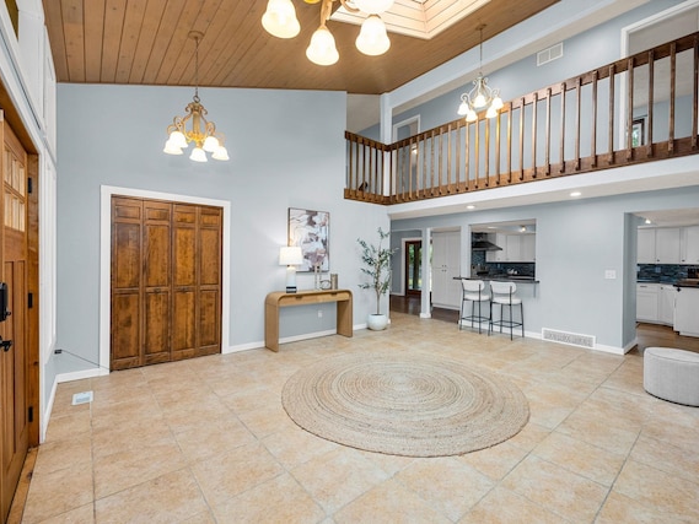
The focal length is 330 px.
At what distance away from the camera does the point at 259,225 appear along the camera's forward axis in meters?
5.11

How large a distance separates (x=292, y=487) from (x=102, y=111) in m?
4.46

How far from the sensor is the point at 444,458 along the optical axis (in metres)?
2.29

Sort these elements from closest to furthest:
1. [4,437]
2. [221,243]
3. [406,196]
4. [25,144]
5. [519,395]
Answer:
[4,437]
[25,144]
[519,395]
[221,243]
[406,196]

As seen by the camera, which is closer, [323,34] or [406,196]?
[323,34]

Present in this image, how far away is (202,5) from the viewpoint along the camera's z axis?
9.63ft

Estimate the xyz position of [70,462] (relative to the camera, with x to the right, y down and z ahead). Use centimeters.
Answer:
(-187, 135, 234)

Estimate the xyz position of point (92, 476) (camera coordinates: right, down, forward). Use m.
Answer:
(-1.61, 1.35, 2.18)

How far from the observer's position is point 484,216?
6377mm

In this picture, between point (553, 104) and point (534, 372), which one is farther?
point (553, 104)

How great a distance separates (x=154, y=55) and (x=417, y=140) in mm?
4122

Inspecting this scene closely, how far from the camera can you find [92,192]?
3960 mm

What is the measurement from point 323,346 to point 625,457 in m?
3.75

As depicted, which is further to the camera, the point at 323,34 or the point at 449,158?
the point at 449,158

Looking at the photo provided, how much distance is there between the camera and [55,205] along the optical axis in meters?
3.67

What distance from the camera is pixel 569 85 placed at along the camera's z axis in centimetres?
405

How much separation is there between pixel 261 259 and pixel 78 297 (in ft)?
7.06

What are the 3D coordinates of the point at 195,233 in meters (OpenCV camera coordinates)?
(-2.06, -0.38, 4.61)

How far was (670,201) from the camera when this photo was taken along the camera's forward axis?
4.26 m

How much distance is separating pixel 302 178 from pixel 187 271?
7.47ft

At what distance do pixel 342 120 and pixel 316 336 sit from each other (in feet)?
12.6

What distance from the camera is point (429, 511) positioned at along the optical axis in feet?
5.92

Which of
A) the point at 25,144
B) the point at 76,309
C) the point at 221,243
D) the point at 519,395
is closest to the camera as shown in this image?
the point at 25,144
